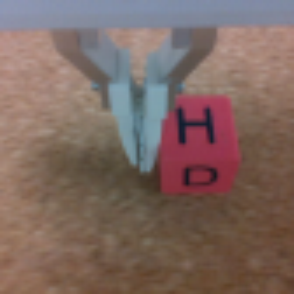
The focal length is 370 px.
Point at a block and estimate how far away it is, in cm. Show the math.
Position in the image: (201, 152)
Opposite edges: (162, 143), (236, 143)
Span in the image = 236 - 162 = 74 px
Actual span ≈ 3.1 cm
Depth = focal length · actual span / span in the image = 370 · 3.1 / 74 = 15.5 cm
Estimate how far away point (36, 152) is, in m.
0.205
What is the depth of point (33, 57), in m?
0.244
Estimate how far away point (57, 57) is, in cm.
24.3
